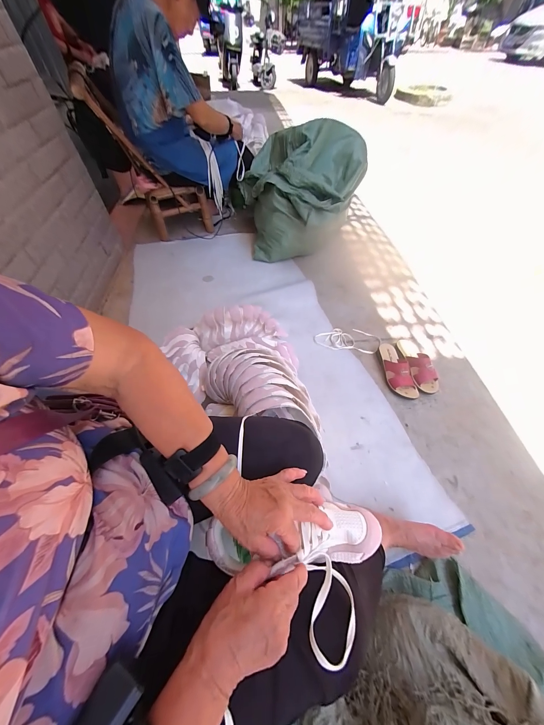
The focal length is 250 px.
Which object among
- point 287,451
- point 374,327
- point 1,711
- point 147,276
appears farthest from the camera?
point 147,276

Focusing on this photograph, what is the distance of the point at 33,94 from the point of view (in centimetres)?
74.9

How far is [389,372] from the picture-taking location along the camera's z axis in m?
0.874

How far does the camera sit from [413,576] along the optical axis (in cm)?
57.2

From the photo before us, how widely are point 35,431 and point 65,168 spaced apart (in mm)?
1064

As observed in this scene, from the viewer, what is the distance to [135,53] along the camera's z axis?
88.5 centimetres

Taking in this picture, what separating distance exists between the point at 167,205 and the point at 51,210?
2.127 ft

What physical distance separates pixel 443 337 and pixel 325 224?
682mm

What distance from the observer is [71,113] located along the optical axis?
41.36 inches

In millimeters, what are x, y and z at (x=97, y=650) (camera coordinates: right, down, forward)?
(-142, 235, 205)

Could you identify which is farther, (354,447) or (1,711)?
(354,447)

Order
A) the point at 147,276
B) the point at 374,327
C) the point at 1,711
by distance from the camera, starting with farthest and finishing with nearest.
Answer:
the point at 147,276 > the point at 374,327 > the point at 1,711

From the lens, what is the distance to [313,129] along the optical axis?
3.536 ft

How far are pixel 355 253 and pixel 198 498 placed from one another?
133.7 cm

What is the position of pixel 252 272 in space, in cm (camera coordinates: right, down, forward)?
(-9.9, -44.9, 125.0)

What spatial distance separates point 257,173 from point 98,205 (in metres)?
0.707

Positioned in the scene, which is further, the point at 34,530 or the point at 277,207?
the point at 277,207

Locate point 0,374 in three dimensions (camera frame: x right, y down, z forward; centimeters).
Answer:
(-18.7, 0.9, 17.4)

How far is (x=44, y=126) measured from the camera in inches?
30.34

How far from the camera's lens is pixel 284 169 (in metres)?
1.040

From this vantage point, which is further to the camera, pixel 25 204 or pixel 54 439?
pixel 25 204

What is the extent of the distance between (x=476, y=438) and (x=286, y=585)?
844mm

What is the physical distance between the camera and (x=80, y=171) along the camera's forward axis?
2.983ft
